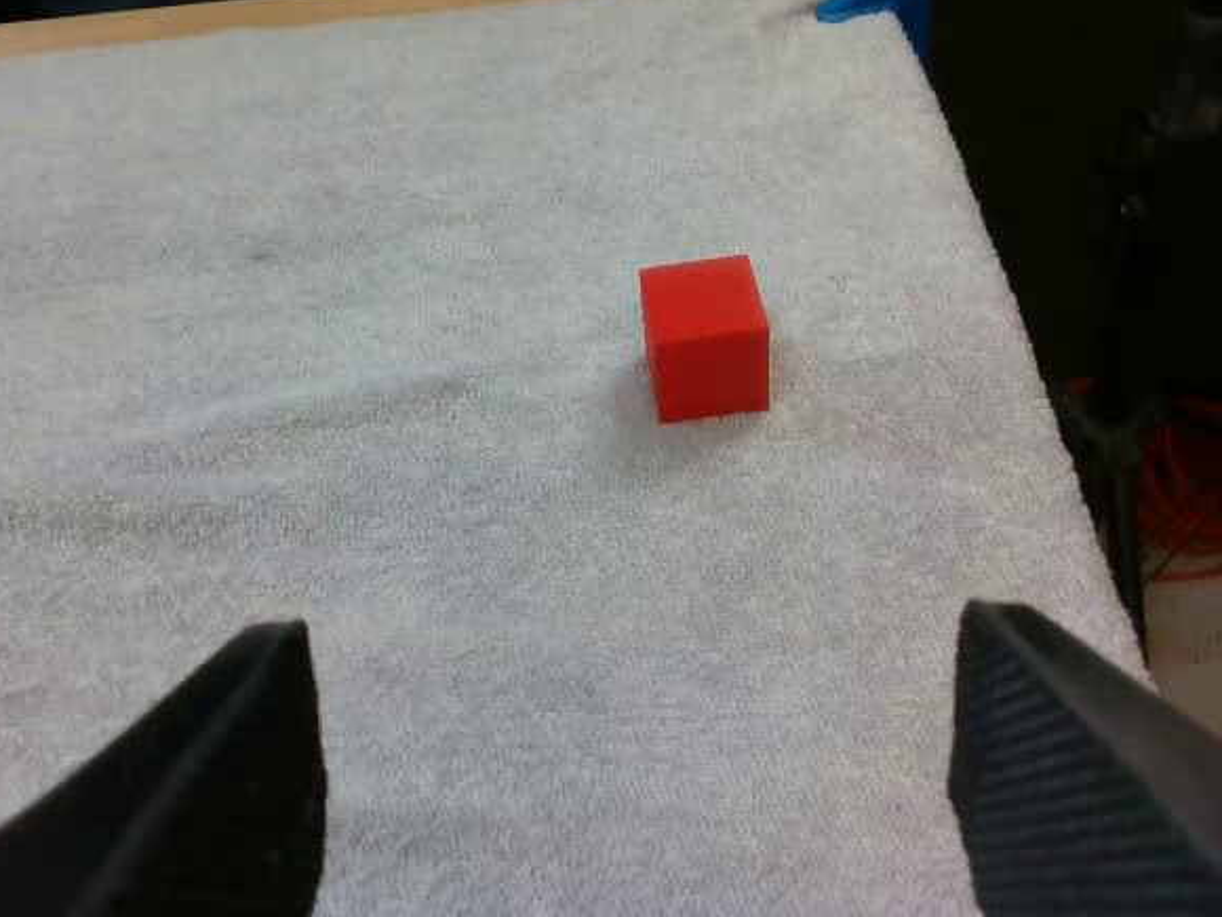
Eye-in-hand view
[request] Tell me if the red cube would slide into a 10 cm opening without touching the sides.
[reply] yes
